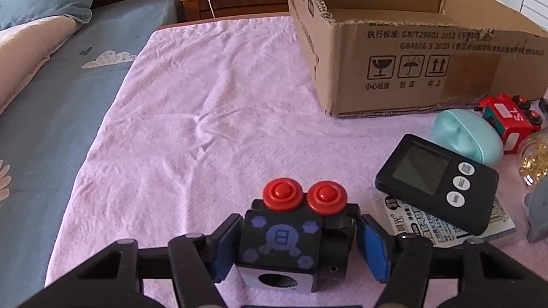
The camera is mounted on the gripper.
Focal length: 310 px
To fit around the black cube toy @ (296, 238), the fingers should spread 5 centimeters.
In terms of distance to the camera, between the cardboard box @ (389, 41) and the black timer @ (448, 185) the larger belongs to the cardboard box.
